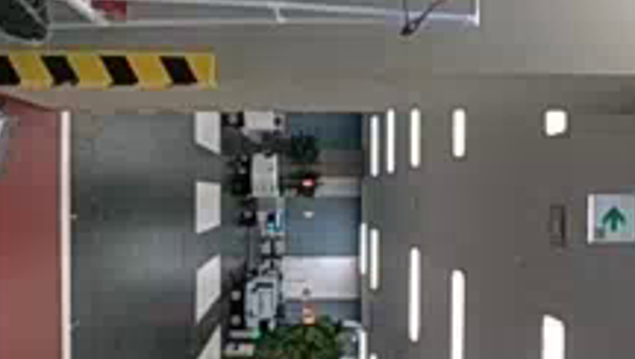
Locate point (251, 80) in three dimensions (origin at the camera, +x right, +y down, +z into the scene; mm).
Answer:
(-214, -314, 2055)

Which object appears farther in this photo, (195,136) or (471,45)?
(195,136)

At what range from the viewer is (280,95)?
92.31 inches

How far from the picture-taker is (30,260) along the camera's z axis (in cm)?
259.3

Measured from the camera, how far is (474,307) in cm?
591.0

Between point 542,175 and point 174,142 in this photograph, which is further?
point 174,142

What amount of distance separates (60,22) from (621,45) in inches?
68.93

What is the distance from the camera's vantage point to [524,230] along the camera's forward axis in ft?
15.297

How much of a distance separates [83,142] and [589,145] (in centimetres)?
274.8

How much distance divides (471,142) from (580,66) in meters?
4.141

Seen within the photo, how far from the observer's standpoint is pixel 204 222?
7.109m

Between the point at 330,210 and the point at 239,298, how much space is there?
2558 mm

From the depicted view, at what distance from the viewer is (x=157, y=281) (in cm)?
482.8

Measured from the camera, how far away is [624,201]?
2.977 metres

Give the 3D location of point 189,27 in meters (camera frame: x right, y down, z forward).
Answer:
(-0.400, -0.470, 1.992)

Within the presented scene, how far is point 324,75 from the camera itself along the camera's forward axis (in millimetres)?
2022

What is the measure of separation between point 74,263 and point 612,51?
2506 millimetres

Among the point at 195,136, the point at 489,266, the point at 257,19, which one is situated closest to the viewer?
the point at 257,19

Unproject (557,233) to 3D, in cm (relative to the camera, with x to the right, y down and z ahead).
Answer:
(151.0, 34.7, 404.0)

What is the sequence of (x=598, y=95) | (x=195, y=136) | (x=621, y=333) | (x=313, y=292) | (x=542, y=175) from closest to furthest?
1. (x=598, y=95)
2. (x=621, y=333)
3. (x=542, y=175)
4. (x=195, y=136)
5. (x=313, y=292)

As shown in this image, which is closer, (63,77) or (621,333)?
(63,77)

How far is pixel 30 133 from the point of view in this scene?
2.607 metres

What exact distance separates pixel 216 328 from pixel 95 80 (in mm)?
6463
